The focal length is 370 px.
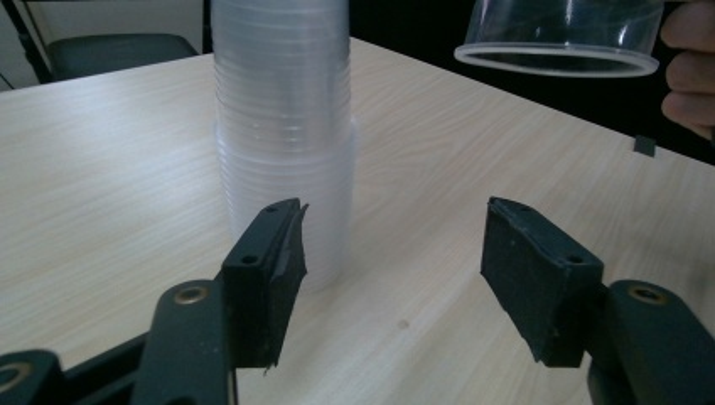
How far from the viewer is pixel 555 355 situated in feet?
0.245

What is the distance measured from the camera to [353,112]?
1.337ft

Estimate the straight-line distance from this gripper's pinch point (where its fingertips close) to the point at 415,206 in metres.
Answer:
0.180

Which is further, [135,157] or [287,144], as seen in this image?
[135,157]

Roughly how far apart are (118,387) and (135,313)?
0.162 m

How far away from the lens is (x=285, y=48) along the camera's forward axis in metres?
0.137

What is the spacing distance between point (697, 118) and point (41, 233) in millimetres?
375

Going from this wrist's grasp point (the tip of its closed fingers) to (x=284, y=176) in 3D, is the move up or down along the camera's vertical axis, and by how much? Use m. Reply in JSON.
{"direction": "up", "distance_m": 0.019}

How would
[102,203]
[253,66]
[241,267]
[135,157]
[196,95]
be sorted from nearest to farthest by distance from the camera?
[241,267] < [253,66] < [102,203] < [135,157] < [196,95]

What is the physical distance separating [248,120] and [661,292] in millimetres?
141

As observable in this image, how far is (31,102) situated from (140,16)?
1.267 m

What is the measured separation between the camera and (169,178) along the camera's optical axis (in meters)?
0.288

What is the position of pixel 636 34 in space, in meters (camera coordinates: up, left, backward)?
(0.053, -0.089, -0.115)

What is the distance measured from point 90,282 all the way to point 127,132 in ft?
0.581

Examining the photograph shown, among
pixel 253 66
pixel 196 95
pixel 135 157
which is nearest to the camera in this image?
pixel 253 66

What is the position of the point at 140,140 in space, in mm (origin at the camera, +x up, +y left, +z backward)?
(55, 193, -324)

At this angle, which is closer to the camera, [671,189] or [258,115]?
[258,115]

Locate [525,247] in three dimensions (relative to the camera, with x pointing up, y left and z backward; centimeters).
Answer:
(-1.0, -3.8, -8.2)

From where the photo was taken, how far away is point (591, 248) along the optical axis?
27.0cm

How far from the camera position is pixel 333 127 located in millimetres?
163

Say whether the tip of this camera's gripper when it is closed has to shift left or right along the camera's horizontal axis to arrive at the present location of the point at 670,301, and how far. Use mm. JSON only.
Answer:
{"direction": "right", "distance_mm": 45}

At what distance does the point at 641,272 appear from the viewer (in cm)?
25.6

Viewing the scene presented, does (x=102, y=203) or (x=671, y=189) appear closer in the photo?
(x=102, y=203)

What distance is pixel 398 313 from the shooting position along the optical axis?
0.213 metres

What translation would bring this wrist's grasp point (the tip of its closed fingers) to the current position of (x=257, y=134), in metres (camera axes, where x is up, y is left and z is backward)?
(0.036, 0.052, -0.040)

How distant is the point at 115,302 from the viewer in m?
0.200

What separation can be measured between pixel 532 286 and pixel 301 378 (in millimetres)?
137
